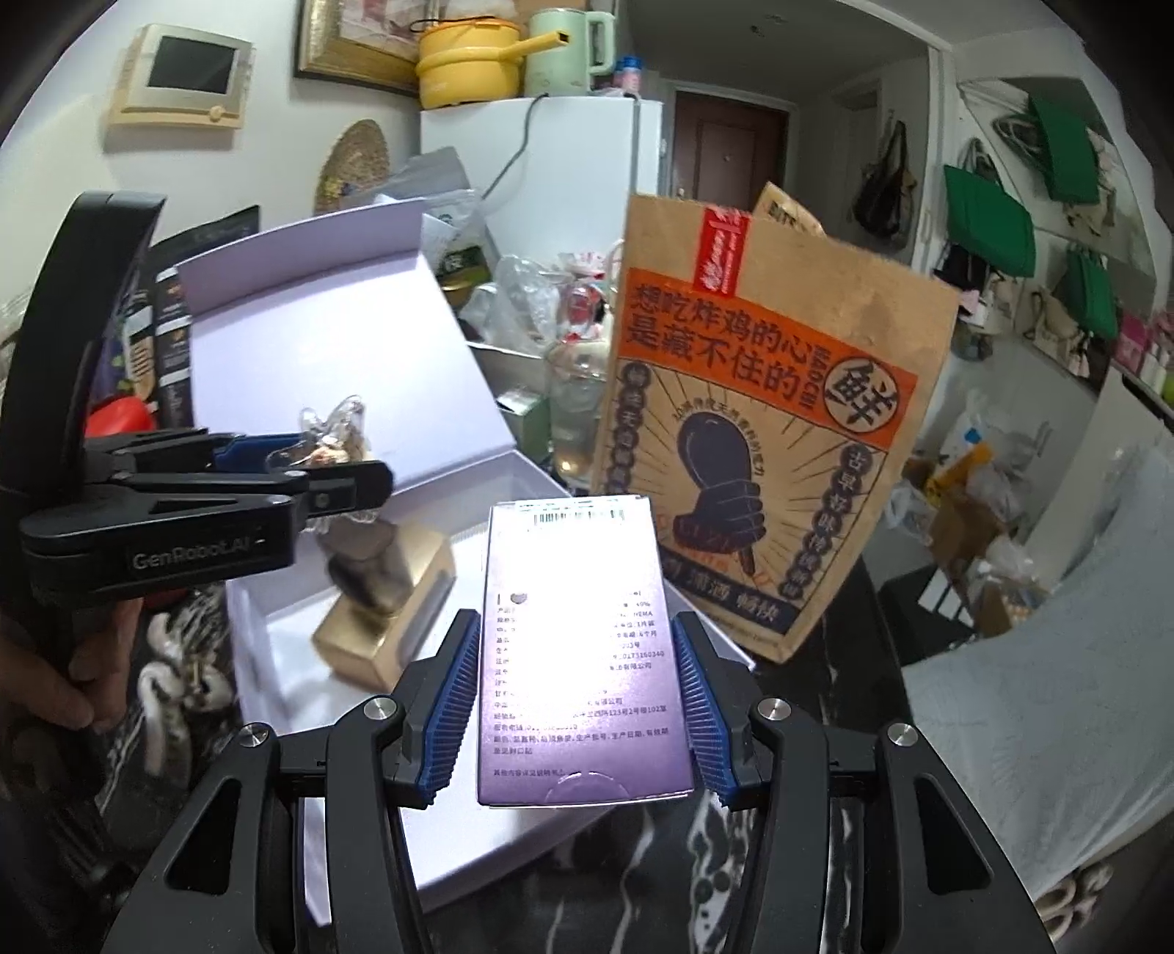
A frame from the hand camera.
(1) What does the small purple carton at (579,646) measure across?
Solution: about 1.9 inches
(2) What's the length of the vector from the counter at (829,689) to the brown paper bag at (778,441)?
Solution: about 6.5 inches
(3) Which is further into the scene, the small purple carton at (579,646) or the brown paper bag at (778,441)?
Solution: the brown paper bag
